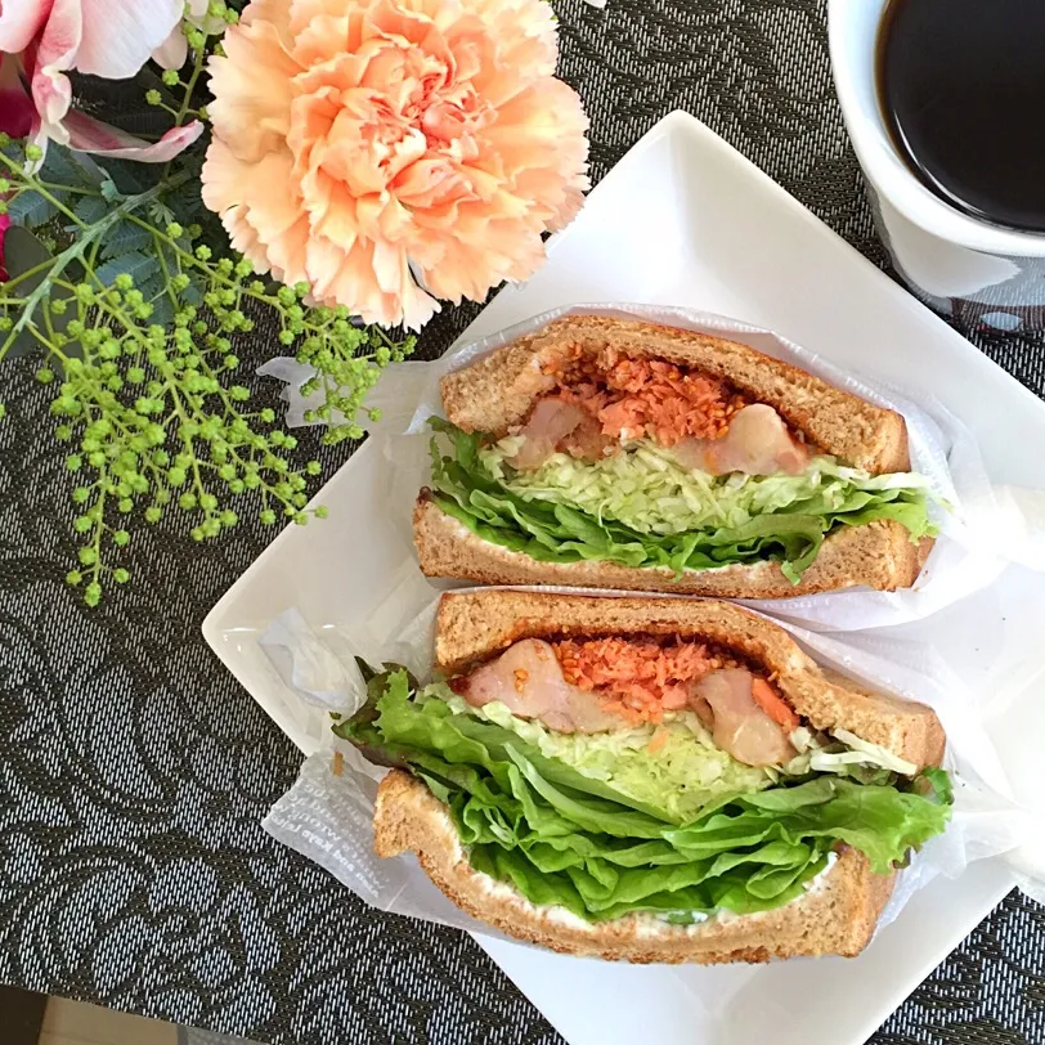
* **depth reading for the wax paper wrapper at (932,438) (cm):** 44.3
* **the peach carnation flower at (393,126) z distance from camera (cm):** 33.5
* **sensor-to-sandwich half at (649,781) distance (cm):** 44.5
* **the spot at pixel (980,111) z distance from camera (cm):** 39.0
